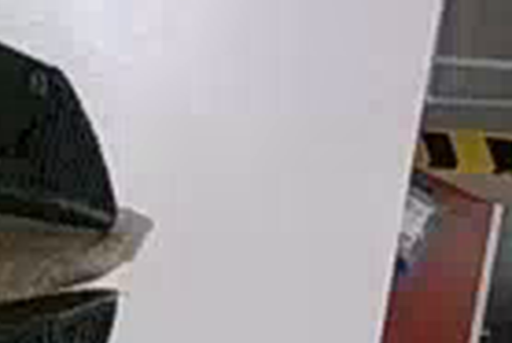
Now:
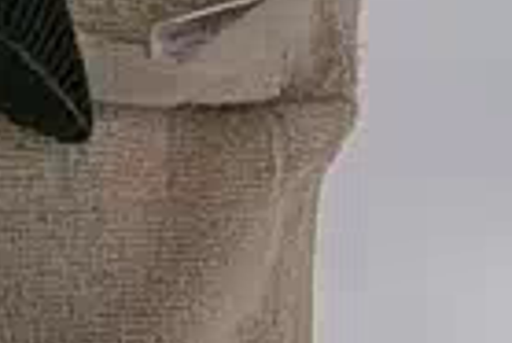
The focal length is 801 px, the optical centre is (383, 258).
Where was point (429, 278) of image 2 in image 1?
out of view
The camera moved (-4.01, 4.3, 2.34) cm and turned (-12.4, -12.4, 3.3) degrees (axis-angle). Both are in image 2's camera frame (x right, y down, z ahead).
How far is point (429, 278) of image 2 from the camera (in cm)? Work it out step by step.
In image 1: out of view, so can't triangulate
Estimated depth ≈ 34.6 cm
